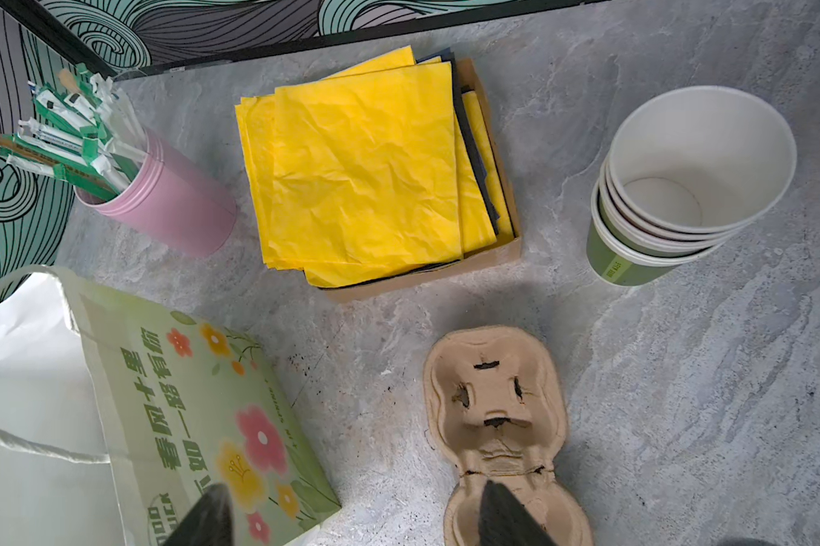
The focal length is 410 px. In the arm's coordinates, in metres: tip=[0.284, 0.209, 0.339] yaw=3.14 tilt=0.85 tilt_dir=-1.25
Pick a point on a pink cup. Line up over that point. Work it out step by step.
Pink cup: pixel (173, 204)
Spot straight below the gripper: (461, 446)
Offset right in the image ≈ -0.296 m
Offset up in the image ≈ 0.242 m
Image right, in the arm's axes = (cos(yaw), sin(yaw)) = (cos(3.14), sin(3.14)) = (-1.000, 0.002)
Image up, in the arm's axes = (-sin(yaw), cos(yaw)) = (-0.002, -1.000)
Move = offset right × image right + offset up × image up = -0.296 × (-1.000, 0.002) + 0.242 × (-0.002, -1.000) = (0.296, -0.243) m
Goal = tip + move = (0.284, 0.209) + (0.296, -0.243) = (0.580, -0.034) m
Length of the move = √(0.296² + (-0.243)²) = 0.383 m
Lined up to begin with (within 0.02 m)? 0.383 ≥ 0.02, so no
